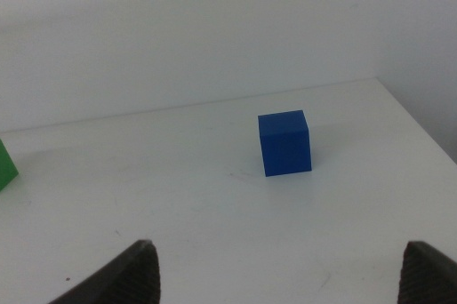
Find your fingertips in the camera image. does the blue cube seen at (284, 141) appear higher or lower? higher
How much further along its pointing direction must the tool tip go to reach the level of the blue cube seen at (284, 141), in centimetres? 29.2
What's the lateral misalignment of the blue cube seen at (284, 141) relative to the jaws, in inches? right: 0.7
